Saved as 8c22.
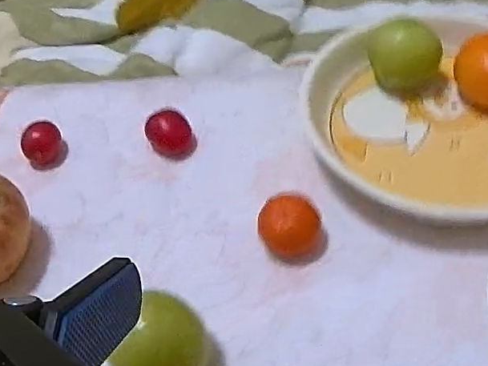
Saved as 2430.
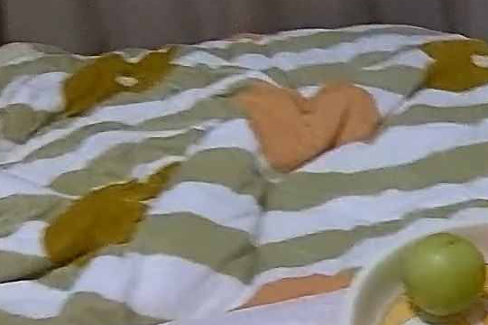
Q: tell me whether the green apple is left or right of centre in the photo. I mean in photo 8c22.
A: right
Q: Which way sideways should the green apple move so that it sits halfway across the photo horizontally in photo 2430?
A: left
